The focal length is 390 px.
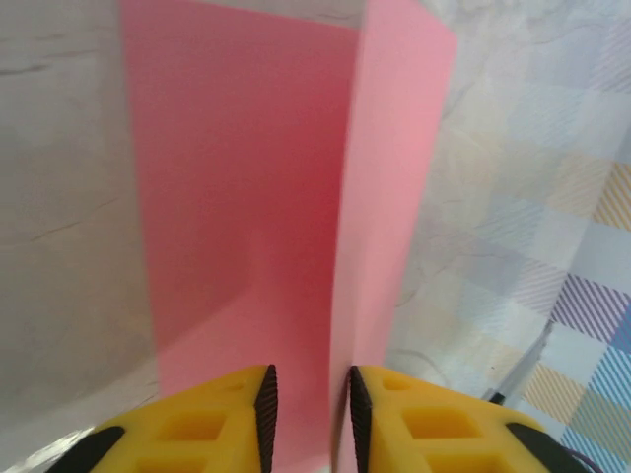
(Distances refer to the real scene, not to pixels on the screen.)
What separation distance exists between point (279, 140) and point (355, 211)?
0.142ft

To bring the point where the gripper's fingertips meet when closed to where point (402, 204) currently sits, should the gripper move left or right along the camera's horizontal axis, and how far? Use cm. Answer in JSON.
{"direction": "right", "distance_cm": 3.6}

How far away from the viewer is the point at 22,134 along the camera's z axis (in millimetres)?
63

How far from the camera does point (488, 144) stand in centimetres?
19.3

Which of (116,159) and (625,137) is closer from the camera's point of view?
(116,159)

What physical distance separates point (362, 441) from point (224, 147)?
0.234 ft

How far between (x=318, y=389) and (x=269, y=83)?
0.395 feet

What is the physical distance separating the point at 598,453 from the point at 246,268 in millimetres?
771

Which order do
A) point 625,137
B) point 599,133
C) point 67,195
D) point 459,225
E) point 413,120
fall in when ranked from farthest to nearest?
point 625,137
point 599,133
point 459,225
point 413,120
point 67,195

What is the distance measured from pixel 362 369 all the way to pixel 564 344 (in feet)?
2.24

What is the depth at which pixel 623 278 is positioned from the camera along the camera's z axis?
0.54 meters

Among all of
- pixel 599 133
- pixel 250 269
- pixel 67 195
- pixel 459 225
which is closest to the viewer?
pixel 67 195

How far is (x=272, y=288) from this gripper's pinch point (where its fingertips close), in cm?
3.5

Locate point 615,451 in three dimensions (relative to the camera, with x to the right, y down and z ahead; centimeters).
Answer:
(47.3, 33.1, 59.5)

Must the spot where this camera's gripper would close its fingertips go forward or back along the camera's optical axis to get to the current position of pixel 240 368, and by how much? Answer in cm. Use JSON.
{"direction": "forward", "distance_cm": 2.9}

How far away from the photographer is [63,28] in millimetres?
62

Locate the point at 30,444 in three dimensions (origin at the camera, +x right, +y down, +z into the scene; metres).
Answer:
(-0.061, 0.045, 0.083)

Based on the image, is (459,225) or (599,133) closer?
(459,225)

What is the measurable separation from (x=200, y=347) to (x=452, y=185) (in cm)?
13.3

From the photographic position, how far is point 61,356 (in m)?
0.08

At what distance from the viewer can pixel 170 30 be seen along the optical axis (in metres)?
0.07

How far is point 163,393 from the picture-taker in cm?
10.4

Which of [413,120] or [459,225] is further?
[459,225]

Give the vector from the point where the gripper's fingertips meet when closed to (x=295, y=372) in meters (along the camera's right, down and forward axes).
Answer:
(-0.006, 0.015, 0.050)

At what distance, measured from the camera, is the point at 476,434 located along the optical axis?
6.2 centimetres

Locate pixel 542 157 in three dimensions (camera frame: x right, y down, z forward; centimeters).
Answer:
(15.9, -5.5, 26.2)

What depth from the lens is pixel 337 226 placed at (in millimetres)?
128
